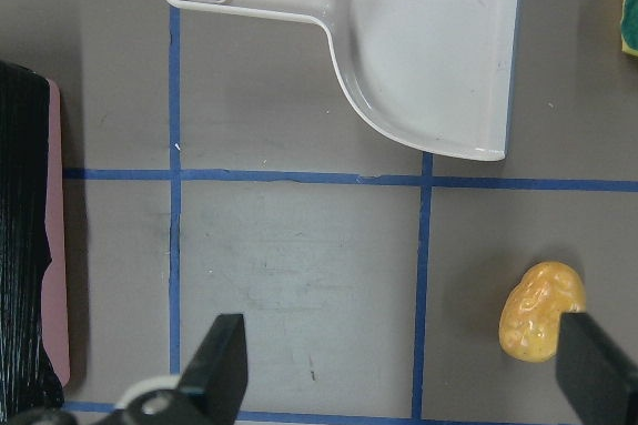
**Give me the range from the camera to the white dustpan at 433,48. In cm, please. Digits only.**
47.1

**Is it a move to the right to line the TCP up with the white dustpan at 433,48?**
Yep

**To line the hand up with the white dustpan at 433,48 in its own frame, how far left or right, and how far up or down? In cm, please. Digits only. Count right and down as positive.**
4.3, -11.0

